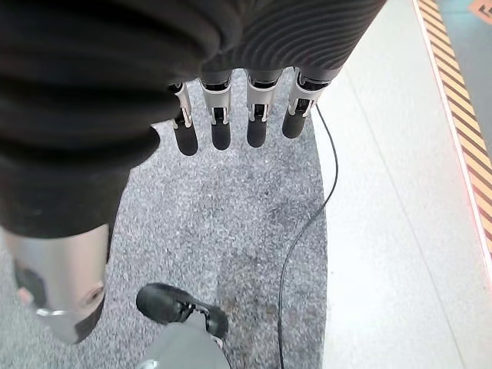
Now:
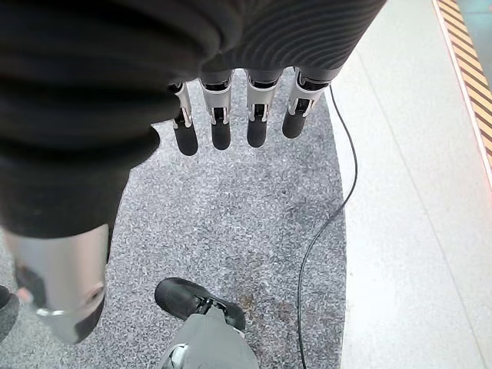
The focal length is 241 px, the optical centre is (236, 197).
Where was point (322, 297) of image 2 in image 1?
[304, 297]
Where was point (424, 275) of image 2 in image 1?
[402, 272]
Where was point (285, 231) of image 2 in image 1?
[268, 232]
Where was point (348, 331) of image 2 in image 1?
[329, 330]
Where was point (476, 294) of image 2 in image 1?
[452, 289]
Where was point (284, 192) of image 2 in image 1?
[266, 193]
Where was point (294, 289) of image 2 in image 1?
[277, 290]
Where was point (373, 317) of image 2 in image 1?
[354, 315]
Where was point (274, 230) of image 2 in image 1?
[256, 231]
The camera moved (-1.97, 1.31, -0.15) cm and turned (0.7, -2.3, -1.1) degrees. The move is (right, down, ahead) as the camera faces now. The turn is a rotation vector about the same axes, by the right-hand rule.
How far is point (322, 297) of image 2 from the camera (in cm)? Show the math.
Same point in image 1: (304, 297)
Lens distortion: small
With the camera's turn undone = (304, 297) rotated by (-0.7, 2.3, 1.1) degrees = (313, 303)
Shift in x = 313 − 322 = -9 px, too small to triangulate
Depth ≈ 54.5 cm
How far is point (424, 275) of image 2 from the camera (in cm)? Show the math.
Same point in image 1: (402, 272)
Lens distortion: small
With the camera's turn undone = (402, 272) rotated by (-0.7, 2.3, 1.1) degrees = (416, 281)
Shift in x = 416 − 424 = -8 px, too small to triangulate
Depth ≈ 57.6 cm
